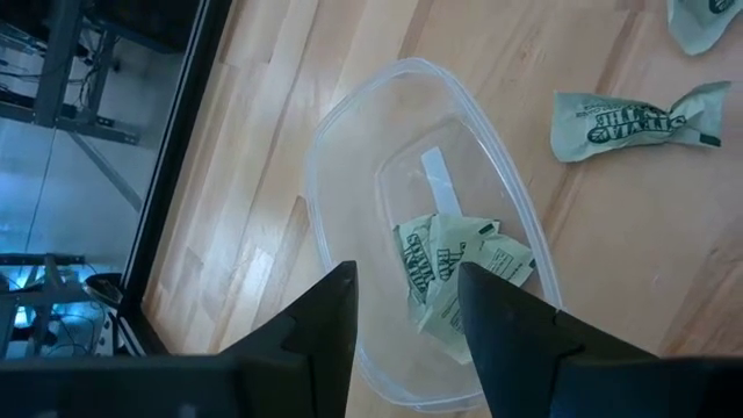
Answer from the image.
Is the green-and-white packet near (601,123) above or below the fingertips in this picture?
Above.
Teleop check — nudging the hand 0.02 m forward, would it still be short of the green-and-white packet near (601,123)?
Yes.
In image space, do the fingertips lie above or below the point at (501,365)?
Above.
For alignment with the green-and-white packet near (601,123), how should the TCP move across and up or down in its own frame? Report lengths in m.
0.08 m right; 0.04 m up.
